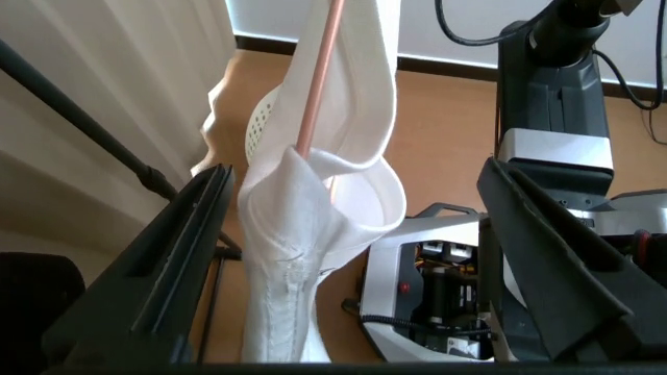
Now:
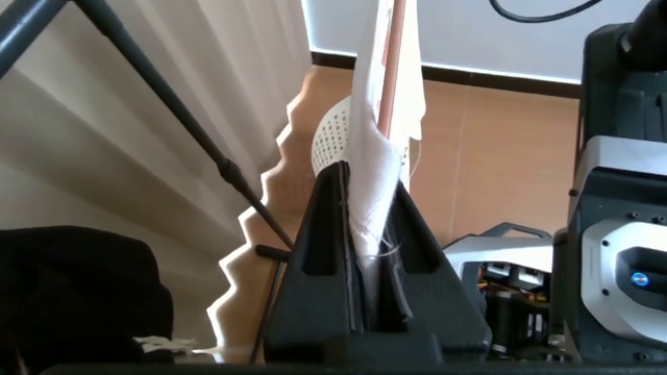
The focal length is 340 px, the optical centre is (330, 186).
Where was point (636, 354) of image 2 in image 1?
[546, 326]
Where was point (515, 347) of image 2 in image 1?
[449, 317]
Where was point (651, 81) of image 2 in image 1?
[553, 76]
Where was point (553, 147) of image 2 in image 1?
[476, 128]
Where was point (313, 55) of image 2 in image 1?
[237, 39]
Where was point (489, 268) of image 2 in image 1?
[424, 246]
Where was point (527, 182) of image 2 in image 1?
[455, 162]
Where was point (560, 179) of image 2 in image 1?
[482, 158]
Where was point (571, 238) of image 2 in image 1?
[494, 224]
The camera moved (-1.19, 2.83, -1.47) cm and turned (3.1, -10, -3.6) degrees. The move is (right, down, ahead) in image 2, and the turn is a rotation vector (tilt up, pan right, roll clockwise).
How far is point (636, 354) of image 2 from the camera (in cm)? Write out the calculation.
In image 1: (546, 326)
Lens distortion: small
Corrected for the turn = (546, 326) rotated by (-3.1, 10, 3.6) degrees = (637, 388)
Parallax in y = 388 - 354 = 34 px
Pixels from centre = 388 - 186 = 202 px
Depth = (focal length * move down - pixels from centre * move ahead) / parallax = (340 * 2.83 - 202 * (-1.47)) / 34 = (962.2 - (-296.94)) / 34 = 1259.14 / 34 = 37.0 cm
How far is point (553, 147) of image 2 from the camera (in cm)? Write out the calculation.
In image 1: (476, 128)
Lens distortion: small
Corrected for the turn = (476, 128) rotated by (-3.1, 10, 3.6) degrees = (555, 154)
Parallax in y = 154 - 147 = 7 px, too small to triangulate
Depth by eye ≈ 140.7 cm
